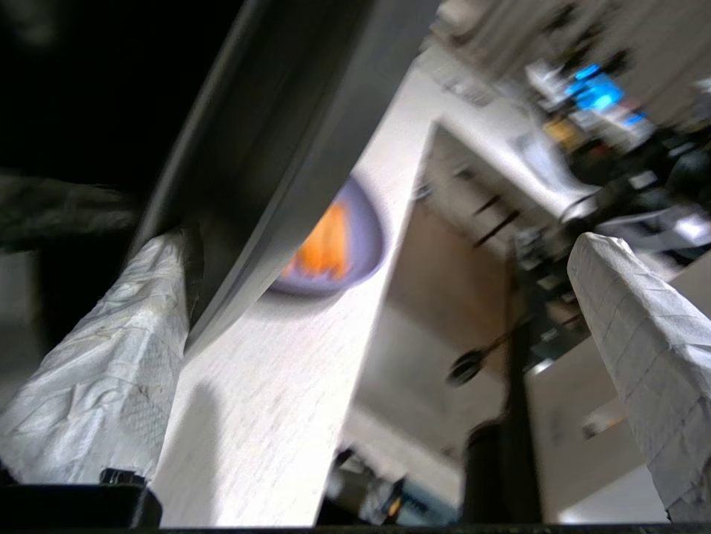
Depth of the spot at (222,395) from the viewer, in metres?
0.252 m
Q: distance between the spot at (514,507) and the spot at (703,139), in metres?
0.515 m
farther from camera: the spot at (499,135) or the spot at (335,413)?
the spot at (499,135)
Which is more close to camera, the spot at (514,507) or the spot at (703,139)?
the spot at (514,507)
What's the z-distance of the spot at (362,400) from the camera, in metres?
1.362 m
